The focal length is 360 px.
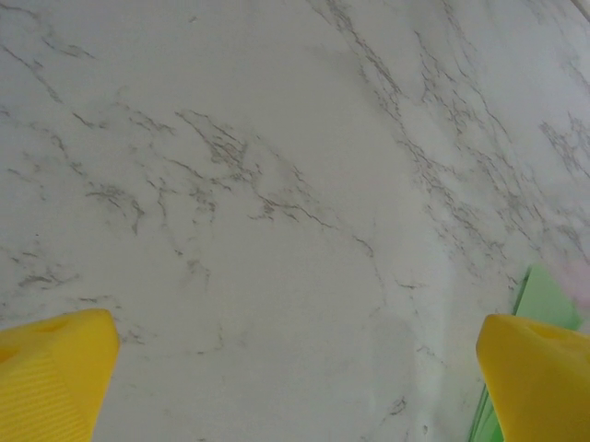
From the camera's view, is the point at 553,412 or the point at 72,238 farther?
the point at 72,238

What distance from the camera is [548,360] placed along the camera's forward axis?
0.226 ft

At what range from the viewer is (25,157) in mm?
143

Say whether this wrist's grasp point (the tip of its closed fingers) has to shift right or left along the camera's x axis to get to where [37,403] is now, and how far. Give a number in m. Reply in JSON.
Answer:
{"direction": "left", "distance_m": 0.049}

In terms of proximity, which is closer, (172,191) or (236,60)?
(172,191)

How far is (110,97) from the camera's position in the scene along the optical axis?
160mm

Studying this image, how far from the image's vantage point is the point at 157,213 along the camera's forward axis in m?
0.16

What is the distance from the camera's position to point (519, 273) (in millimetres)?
280

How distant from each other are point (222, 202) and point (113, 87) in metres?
0.07

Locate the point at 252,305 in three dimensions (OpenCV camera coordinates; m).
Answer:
(-0.021, 0.042, 0.178)

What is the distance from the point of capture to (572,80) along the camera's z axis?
35.4 cm

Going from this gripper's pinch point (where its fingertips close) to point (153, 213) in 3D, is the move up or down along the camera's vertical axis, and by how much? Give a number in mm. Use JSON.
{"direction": "up", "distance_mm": 33}

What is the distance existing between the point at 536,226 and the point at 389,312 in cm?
17.2

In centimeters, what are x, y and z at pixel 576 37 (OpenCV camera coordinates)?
(29.0, -18.7, 36.7)

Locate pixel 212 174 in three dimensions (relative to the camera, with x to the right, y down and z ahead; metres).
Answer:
(-0.040, -0.022, 0.177)

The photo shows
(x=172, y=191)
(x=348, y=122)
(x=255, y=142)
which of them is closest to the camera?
(x=172, y=191)

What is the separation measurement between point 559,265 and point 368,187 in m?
0.21

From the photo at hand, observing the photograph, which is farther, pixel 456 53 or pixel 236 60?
pixel 456 53

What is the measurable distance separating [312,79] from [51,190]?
146 millimetres

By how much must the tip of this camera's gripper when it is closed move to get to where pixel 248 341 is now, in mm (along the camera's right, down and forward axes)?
(-23, 30, 80)

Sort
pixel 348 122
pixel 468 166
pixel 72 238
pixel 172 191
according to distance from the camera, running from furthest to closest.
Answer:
pixel 468 166 > pixel 348 122 > pixel 172 191 > pixel 72 238

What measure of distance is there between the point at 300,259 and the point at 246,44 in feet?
0.39

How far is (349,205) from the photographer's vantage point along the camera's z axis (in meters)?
0.21

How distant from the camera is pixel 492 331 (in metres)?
0.09

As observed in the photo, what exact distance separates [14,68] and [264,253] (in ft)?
0.43

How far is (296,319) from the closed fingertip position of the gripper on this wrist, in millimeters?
96

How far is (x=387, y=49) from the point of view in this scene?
24.2 cm
